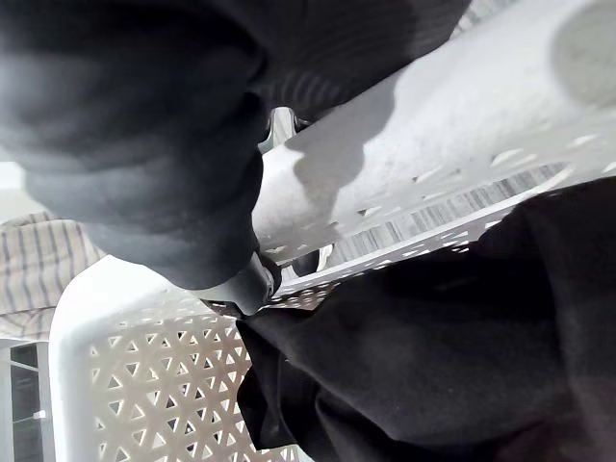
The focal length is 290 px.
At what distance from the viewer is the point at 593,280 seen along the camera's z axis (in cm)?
10.7

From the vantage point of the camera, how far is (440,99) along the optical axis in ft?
0.227

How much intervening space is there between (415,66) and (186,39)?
0.055 m

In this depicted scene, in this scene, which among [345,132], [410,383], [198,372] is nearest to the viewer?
[345,132]

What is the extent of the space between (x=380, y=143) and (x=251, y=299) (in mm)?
61

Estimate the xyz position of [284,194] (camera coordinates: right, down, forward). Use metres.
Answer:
(-0.005, -0.015, 0.088)

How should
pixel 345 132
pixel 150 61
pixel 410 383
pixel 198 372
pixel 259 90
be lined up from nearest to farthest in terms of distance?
1. pixel 150 61
2. pixel 259 90
3. pixel 345 132
4. pixel 410 383
5. pixel 198 372

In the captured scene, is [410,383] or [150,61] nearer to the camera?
[150,61]

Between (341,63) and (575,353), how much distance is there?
0.128 metres

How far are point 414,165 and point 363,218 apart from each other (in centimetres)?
2.5

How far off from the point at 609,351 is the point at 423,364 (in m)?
0.062

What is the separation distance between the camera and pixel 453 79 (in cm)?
6.7

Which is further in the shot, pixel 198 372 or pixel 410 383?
pixel 198 372

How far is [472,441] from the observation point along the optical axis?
0.117 m

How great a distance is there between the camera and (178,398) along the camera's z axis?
7.10 inches

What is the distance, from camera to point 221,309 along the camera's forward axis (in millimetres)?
103

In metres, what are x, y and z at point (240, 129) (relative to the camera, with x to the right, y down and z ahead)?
(-0.011, -0.021, 0.054)

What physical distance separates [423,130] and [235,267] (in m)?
0.061

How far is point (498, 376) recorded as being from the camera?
11.0 centimetres

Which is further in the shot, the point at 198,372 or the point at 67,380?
the point at 198,372

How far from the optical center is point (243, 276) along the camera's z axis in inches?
3.36

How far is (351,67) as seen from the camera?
0.065 m

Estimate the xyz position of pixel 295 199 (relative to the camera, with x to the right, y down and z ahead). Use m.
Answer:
(-0.001, -0.013, 0.089)
